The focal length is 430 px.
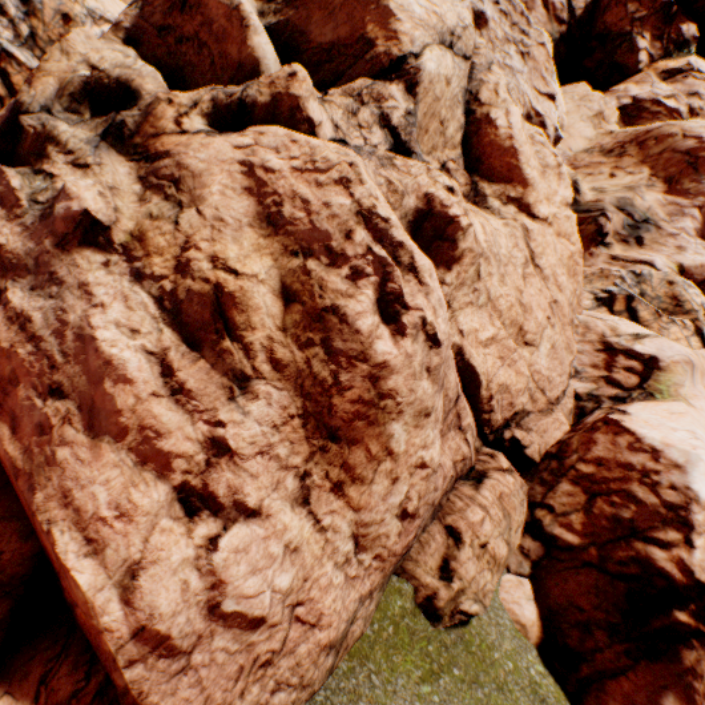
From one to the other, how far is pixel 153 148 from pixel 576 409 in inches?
378

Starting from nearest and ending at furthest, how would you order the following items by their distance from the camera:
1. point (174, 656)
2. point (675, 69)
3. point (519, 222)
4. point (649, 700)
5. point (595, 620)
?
1. point (174, 656)
2. point (649, 700)
3. point (595, 620)
4. point (519, 222)
5. point (675, 69)

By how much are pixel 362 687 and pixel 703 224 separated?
16532mm

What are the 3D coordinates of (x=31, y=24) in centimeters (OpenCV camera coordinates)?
(-3486, -3541, 4491)

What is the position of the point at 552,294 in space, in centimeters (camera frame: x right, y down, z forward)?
(433, -125, 968)

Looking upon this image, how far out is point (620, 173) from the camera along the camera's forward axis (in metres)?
16.3

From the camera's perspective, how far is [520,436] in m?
8.18

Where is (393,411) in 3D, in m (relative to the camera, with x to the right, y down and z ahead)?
(0.47, 0.72, 5.12)

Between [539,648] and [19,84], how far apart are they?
6306cm

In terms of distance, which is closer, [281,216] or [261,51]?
[281,216]

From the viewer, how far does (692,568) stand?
5.97 meters

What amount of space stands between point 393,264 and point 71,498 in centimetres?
454

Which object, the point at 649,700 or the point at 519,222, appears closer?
the point at 649,700

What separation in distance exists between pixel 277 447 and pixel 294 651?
2.52 m

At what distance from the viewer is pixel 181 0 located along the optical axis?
296 inches

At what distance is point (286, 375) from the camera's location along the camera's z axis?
16.3ft

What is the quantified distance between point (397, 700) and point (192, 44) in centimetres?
1079

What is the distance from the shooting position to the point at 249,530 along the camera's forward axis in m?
4.62

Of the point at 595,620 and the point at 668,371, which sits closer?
the point at 595,620

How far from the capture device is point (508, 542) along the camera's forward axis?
6.98 meters

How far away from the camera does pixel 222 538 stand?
4.51 metres

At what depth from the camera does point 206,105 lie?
6638 mm

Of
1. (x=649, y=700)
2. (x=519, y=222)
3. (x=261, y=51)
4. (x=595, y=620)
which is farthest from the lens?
(x=519, y=222)
